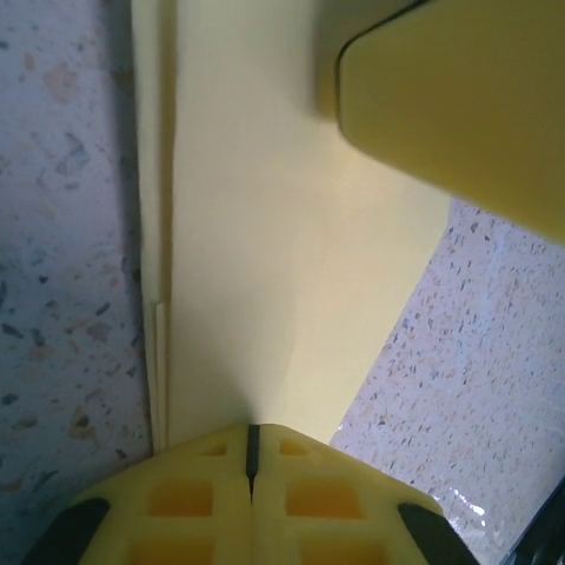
Is the fingertip distance to the blurred yellow block at (493, 118) shorter than 35 millimeters?
Nope.
